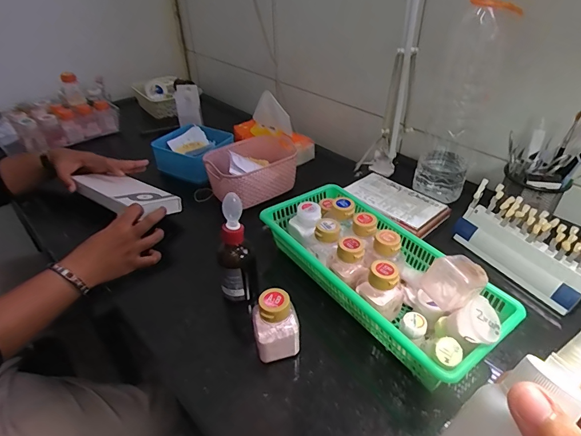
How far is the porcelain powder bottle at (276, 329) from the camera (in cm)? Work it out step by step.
Edge pixels: (268, 288), (283, 359)
Physical span ≈ 7.2 cm
Span in the image = √((283 - 268)² + (359 - 288)²) = 73 px
Focal length ≈ 370 px
Distance from the camera = focal length · physical span / span in the image = 370 · 7.2 / 73 = 36.5 cm
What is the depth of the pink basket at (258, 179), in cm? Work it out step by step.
Edge pixels: (210, 185), (296, 153)
Physical span ≈ 18.3 cm
Span in the image = √((296 - 210)² + (185 - 153)²) = 92 px
Distance from the camera = focal length · physical span / span in the image = 370 · 18.3 / 92 = 73.6 cm
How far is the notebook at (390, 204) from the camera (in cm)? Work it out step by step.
Edge pixels: (361, 177), (438, 225)
Physical span ≈ 14.3 cm
Span in the image = √((438 - 361)² + (225 - 177)²) = 91 px
Distance from the camera = focal length · physical span / span in the image = 370 · 14.3 / 91 = 58.1 cm
